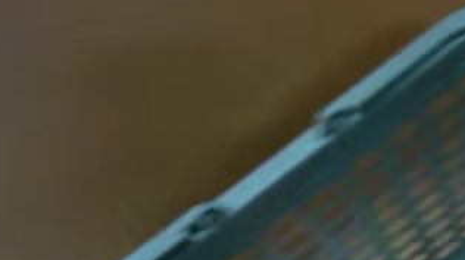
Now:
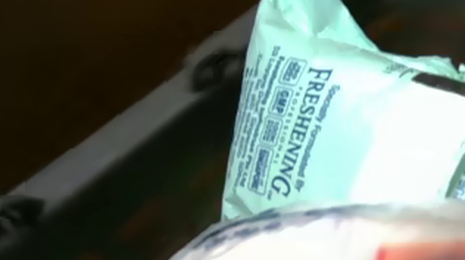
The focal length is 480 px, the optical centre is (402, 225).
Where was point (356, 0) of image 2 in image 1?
[432, 72]
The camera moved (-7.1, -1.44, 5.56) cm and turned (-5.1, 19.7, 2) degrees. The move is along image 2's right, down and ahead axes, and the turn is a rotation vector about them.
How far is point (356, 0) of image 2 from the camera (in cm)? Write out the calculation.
In image 1: (432, 72)
Lens distortion: small
With the camera's turn undone = (432, 72) rotated by (5.1, -19.7, -2) degrees = (255, 17)
Shift in x = 255 − 356 = -101 px
Pixels from centre = 255 − 402 = -147 px
Depth = (focal length × move right − pixels from centre × move ahead) ÷ shift = (480 × (-7.1) − (-147) × 5.56) ÷ (-101) = (-3408 − (-817.32)) ÷ (-101) = -2590.68 ÷ (-101) = 25.7 cm
